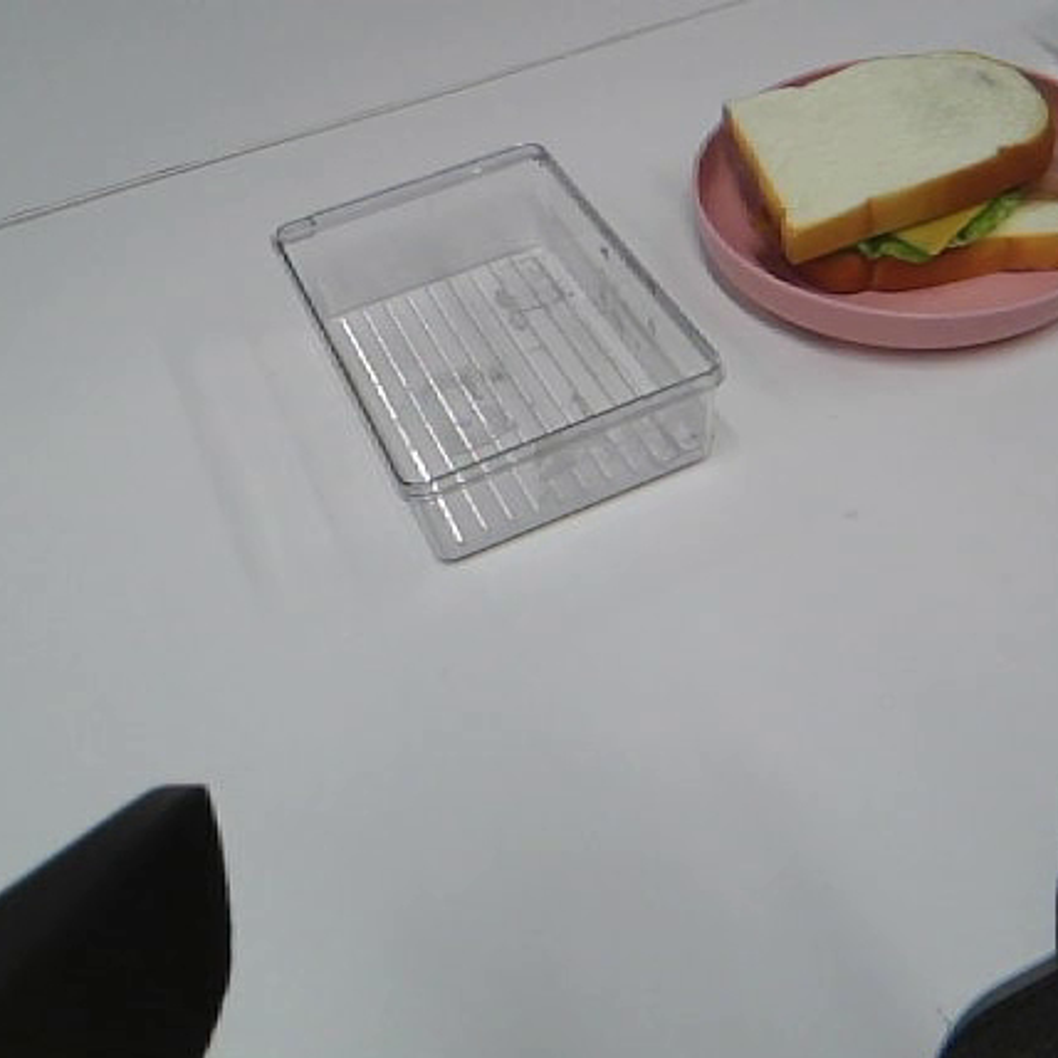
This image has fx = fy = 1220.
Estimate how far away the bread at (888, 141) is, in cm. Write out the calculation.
Real size ≈ 13.1 cm
Edge pixels: (758, 185), (1037, 92)
Apparent size = √((1037 - 758)² + (185 - 92)²) = 294 px
Depth = focal length × real size / apparent size = 1220 × 13.1 / 294 = 54.4 cm
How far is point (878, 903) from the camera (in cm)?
37.1
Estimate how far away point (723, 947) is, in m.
0.365
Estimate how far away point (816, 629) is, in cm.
44.1
